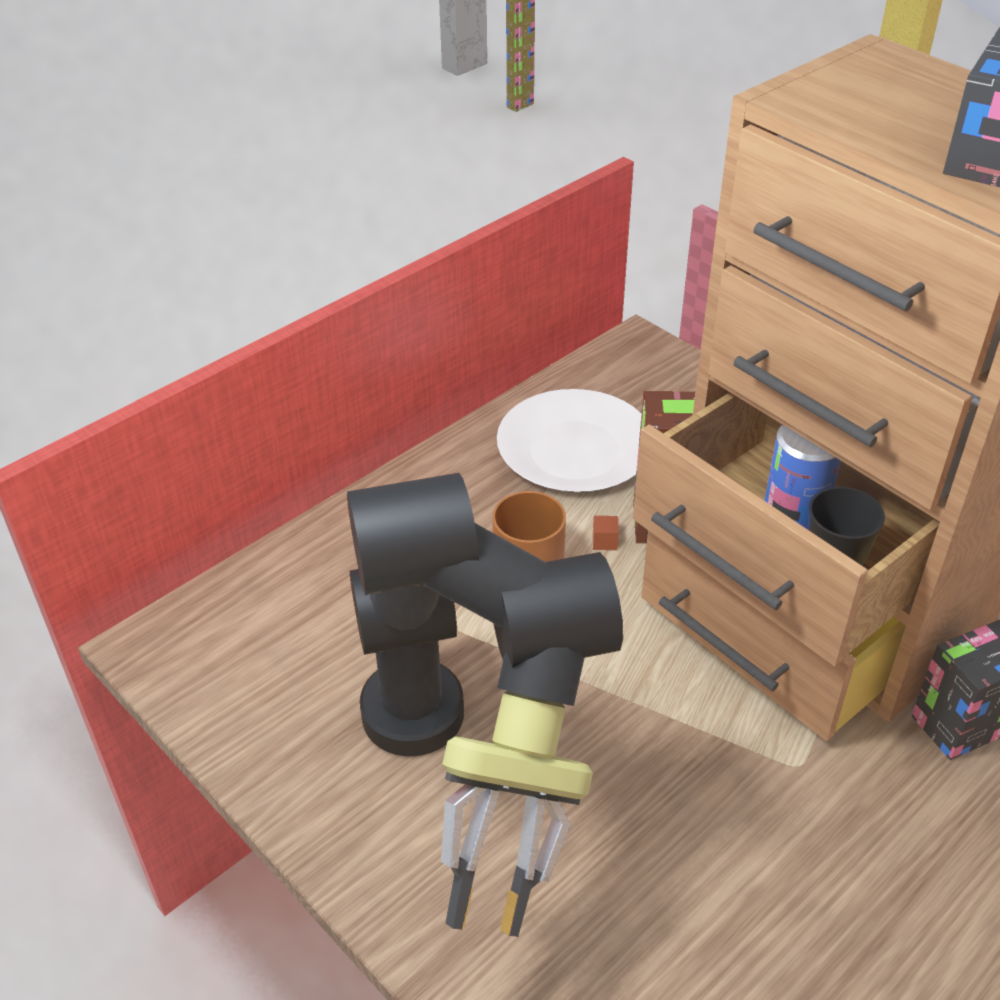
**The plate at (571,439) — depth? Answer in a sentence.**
Measured from the camera, the plate at (571,439) is 1.66 meters away.

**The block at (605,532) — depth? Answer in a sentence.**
Measured from the camera, the block at (605,532) is 1.49 meters away.

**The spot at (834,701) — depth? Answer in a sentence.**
Measured from the camera, the spot at (834,701) is 1.24 meters away.

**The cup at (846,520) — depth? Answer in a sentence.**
Measured from the camera, the cup at (846,520) is 1.25 meters away.

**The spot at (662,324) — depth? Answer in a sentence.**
Measured from the camera, the spot at (662,324) is 2.96 meters away.

